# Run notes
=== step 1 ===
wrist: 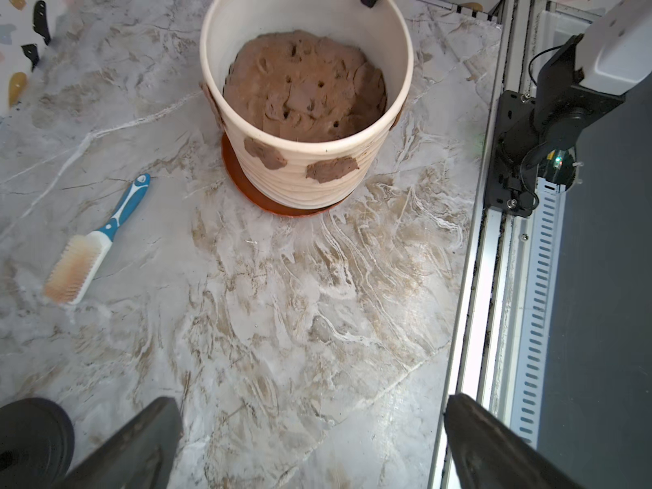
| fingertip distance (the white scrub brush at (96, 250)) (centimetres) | 39.1 |
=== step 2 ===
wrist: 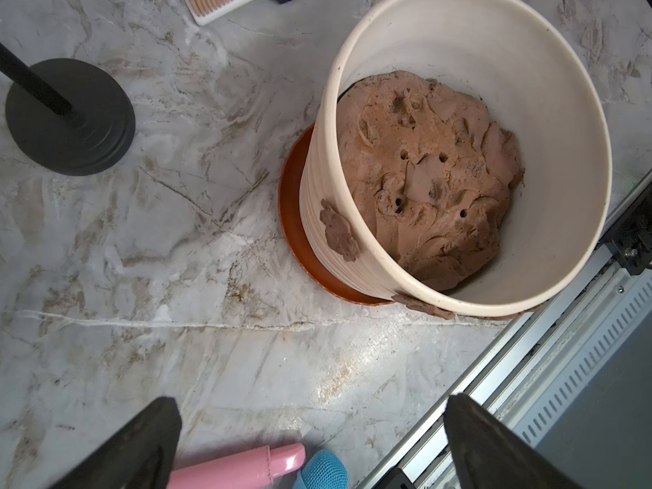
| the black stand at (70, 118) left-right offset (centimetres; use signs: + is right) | -24.4 |
